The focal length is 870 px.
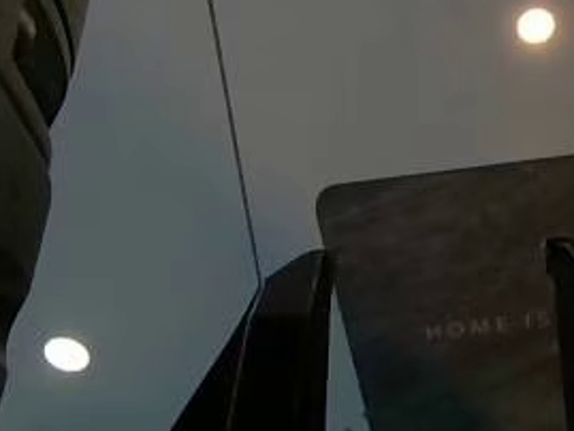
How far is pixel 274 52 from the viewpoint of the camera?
0.63 m

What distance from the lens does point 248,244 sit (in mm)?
739

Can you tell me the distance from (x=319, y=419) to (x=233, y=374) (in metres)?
0.01

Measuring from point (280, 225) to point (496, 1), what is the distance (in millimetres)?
258

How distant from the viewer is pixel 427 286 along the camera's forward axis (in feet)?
2.46

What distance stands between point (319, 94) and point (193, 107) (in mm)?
98

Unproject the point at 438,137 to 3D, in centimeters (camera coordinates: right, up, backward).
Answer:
(11.7, 6.1, -66.0)

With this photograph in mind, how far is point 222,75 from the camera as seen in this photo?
0.65m

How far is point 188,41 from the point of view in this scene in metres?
0.63

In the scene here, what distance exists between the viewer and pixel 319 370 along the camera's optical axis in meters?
0.09

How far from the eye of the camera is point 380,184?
69.1 centimetres

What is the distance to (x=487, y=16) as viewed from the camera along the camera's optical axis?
1.947ft

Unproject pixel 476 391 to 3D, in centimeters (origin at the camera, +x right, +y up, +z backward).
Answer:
(17.9, -16.4, -81.5)

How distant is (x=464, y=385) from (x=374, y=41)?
359 millimetres

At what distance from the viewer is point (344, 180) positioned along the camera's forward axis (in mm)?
692

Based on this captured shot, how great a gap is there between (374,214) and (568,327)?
607 mm

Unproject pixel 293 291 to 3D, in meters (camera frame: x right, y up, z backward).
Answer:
(0.001, -0.008, -0.095)
